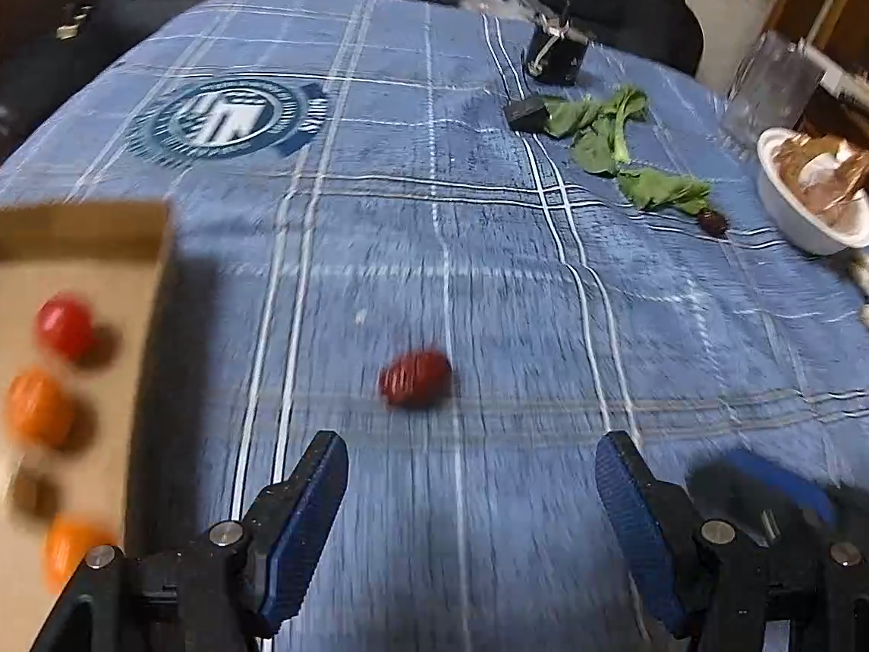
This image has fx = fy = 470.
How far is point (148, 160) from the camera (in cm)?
23.9
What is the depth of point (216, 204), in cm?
23.0
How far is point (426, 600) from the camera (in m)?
0.145
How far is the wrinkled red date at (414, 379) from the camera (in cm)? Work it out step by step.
Physical size ≈ 3.0 cm
Edge pixels: (379, 379), (451, 379)
Apparent size = 451 - 379 = 72 px
Depth = focal length * physical size / apparent size = 470 * 3.0 / 72 = 19.6 cm
